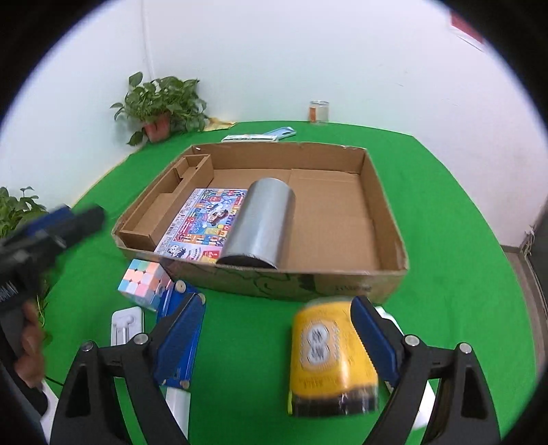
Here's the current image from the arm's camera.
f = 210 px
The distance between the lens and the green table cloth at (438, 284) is 26 cm.
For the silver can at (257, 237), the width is 7 cm.
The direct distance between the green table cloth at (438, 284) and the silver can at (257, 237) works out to 30 cm.
